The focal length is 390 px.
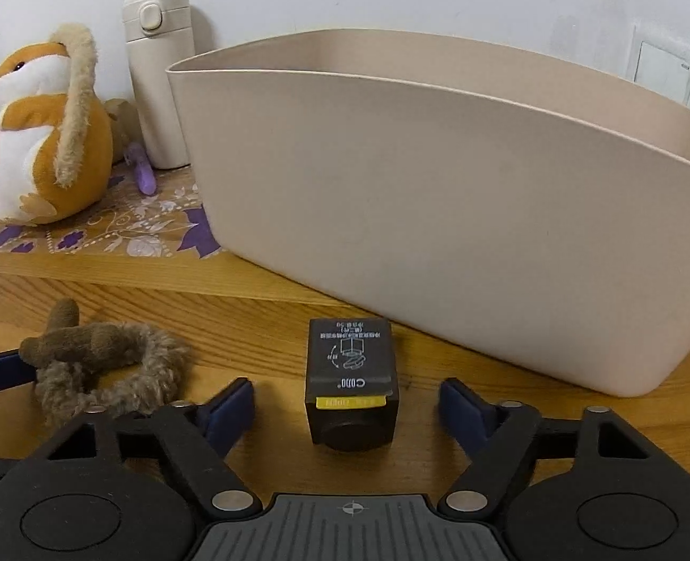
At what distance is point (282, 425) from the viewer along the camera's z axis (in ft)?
0.507

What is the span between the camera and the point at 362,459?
0.468ft

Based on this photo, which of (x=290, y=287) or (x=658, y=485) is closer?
(x=658, y=485)

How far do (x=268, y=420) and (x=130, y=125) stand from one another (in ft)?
1.266

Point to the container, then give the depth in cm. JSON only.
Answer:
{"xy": [461, 219], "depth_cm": 12.9}

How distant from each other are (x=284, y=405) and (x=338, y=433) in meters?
0.039

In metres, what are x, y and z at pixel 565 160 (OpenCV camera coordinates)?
(0.061, -0.034, 0.096)

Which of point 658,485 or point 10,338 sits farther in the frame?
point 10,338

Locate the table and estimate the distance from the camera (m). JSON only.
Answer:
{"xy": [259, 314], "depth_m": 0.204}

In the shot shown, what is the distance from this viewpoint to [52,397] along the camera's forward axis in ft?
0.449

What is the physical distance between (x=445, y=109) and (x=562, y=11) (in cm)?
30.4

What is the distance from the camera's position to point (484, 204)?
4.73 inches

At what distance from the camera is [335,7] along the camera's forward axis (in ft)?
0.977

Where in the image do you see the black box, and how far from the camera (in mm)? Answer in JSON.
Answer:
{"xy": [351, 391], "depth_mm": 129}

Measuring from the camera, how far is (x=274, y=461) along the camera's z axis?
142 millimetres

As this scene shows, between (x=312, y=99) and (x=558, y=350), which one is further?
(x=558, y=350)

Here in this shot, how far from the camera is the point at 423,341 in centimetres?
18.7

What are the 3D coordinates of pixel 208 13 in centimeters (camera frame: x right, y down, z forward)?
(-13.3, -26.2, 30.8)

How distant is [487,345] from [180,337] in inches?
5.91

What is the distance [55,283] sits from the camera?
228 millimetres
